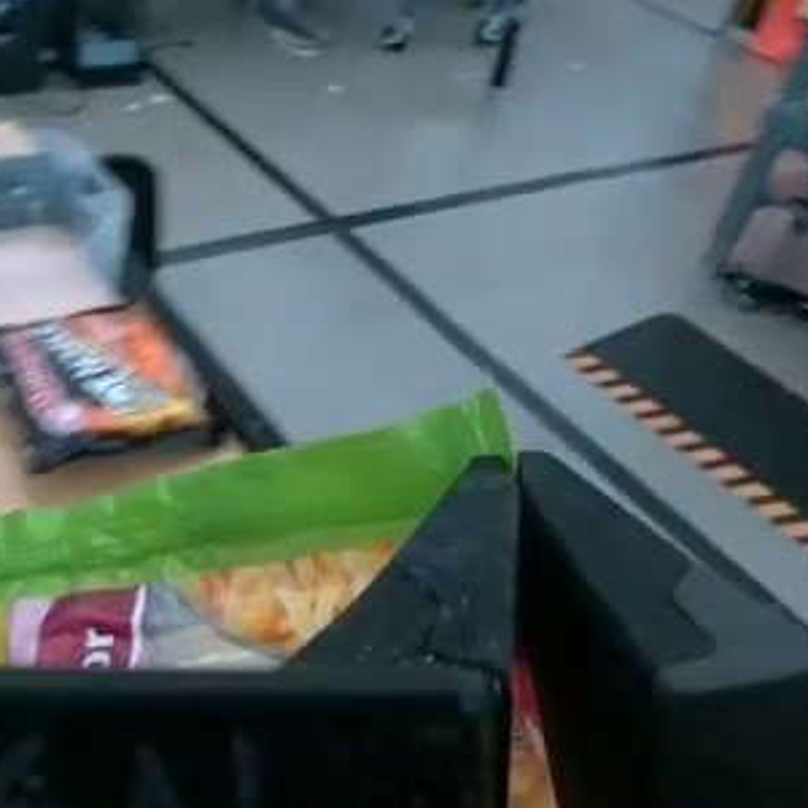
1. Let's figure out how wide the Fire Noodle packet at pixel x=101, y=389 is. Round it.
11 centimetres.
